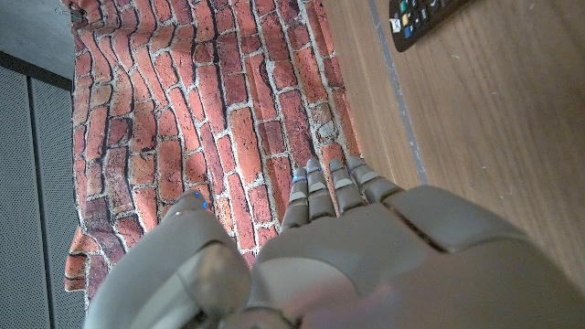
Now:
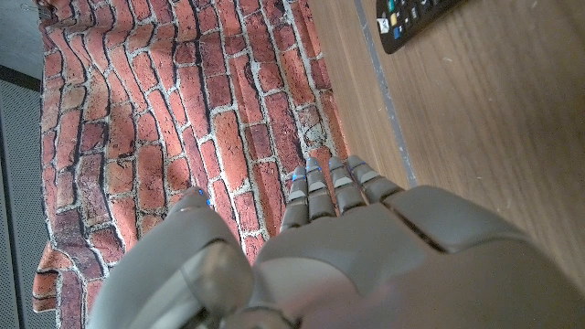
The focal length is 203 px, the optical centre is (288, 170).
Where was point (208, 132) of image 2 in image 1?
[225, 127]
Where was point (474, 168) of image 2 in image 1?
[480, 158]
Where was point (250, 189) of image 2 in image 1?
[264, 183]
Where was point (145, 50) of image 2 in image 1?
[167, 50]
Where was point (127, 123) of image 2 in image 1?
[149, 119]
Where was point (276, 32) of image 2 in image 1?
[290, 31]
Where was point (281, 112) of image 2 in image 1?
[294, 110]
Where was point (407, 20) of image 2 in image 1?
[417, 20]
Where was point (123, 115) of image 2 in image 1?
[146, 112]
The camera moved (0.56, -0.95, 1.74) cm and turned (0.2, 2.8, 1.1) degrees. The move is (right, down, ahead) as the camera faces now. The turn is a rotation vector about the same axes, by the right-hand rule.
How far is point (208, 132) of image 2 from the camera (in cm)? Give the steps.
Match in image 1: (225, 127)
Lens distortion: small
Without the rotation = (225, 127) rotated by (-0.2, -2.8, -1.1) degrees = (213, 128)
Disparity in x = 213 - 208 = 5 px, too small to triangulate
Estimated depth ≈ 49.7 cm
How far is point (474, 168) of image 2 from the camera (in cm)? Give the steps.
Match in image 1: (480, 158)
Lens distortion: small
Without the rotation = (480, 158) rotated by (-0.2, -2.8, -1.1) degrees = (462, 156)
Disparity in x = 462 - 474 = -12 px
Pixels from centre = 462 - 288 = 174 px
Depth = (focal length * move right - pixels from centre * move ahead) / disparity = (203 * 0.56 - 174 * 1.74) / (-12) = (113.68 - 302.76) / (-12) = -189.08 / (-12) = 15.8 cm
